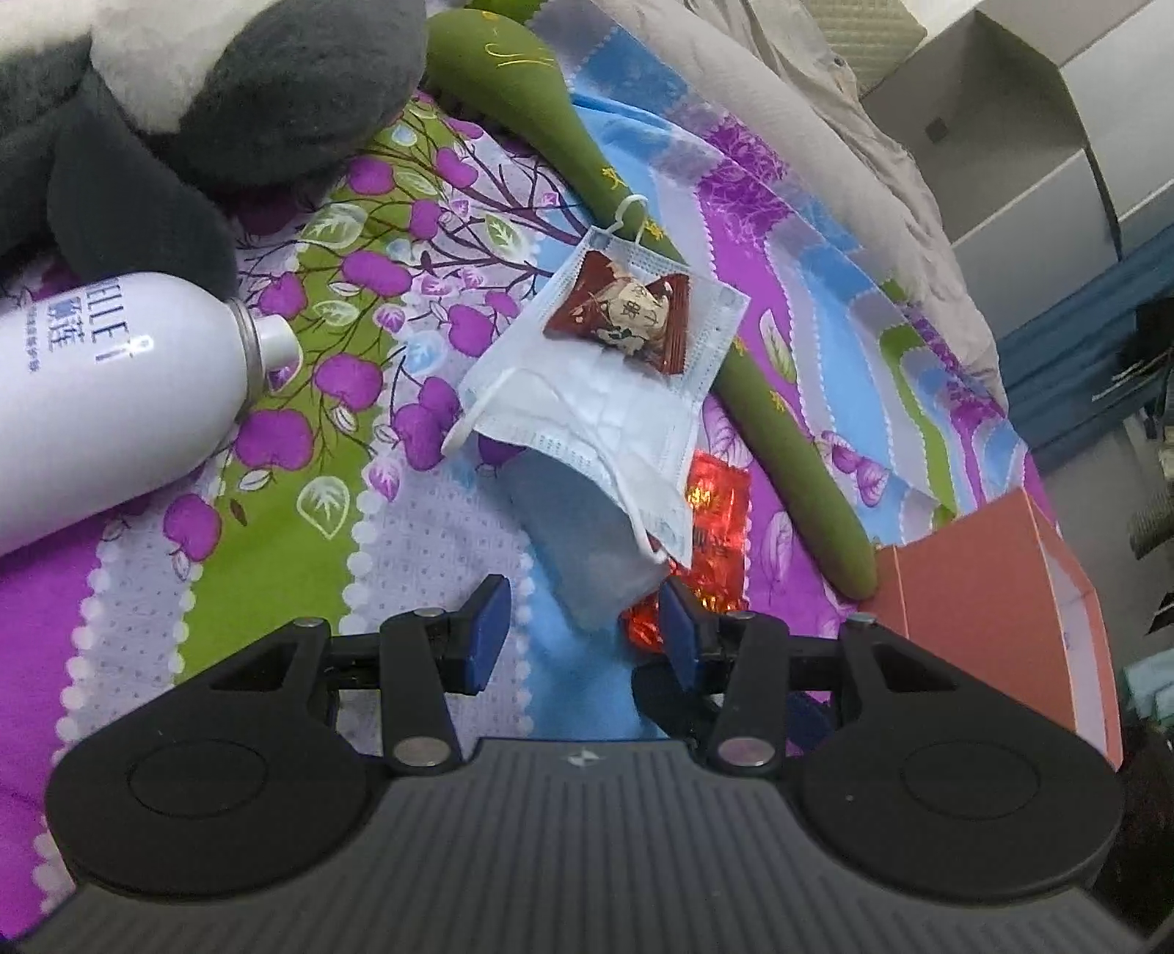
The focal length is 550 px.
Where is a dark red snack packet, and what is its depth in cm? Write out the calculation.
Location: (637, 319)
Endpoints: (571, 290), (686, 328)
Apparent size = sqrt((686 - 571)^2 + (328 - 290)^2) = 121 px
Actual size ≈ 5.8 cm
Depth = focal length * actual size / apparent size = 550 * 5.8 / 121 = 26.4 cm
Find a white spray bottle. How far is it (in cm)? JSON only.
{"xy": [128, 379], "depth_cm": 9.4}
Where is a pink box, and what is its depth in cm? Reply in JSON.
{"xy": [992, 594], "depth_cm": 21.6}
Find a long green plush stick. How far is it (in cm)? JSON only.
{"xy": [486, 64], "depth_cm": 25.4}
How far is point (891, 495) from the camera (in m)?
0.36
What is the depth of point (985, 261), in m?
1.52
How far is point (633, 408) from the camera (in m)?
0.24
